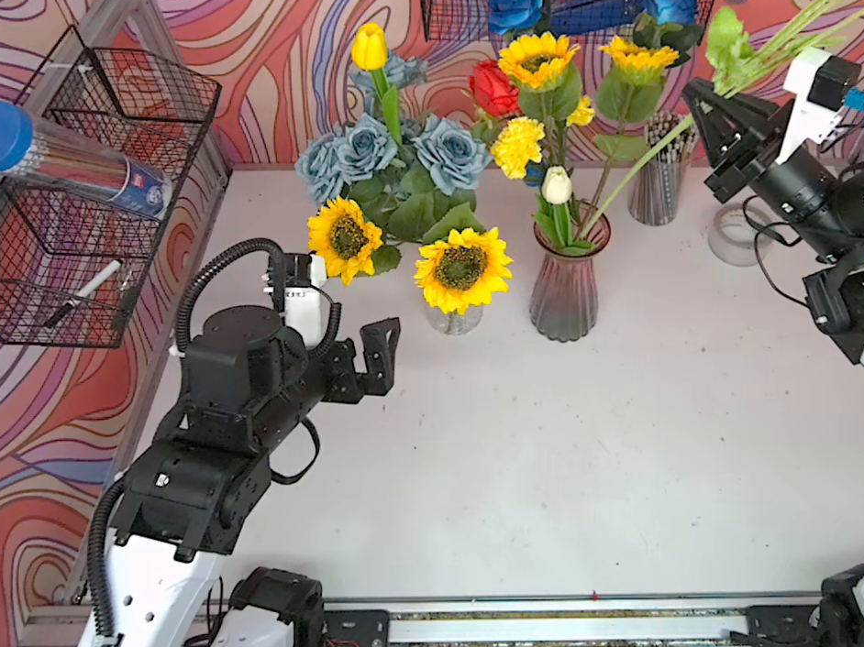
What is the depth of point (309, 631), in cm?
65.8
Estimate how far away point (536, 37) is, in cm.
74.5
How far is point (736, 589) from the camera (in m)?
0.793
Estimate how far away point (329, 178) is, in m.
0.762
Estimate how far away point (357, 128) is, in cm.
74.9
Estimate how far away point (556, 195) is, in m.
0.781
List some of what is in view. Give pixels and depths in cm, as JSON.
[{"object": "left blue rose", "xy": [515, 5], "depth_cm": 75.5}, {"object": "blue capped pencil tube", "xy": [11, 139], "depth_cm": 62.4}, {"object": "blue object in basket", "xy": [610, 6], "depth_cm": 91.7}]
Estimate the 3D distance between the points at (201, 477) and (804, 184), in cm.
52.5
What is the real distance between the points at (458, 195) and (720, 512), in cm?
52.0
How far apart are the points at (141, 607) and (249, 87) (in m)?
0.874
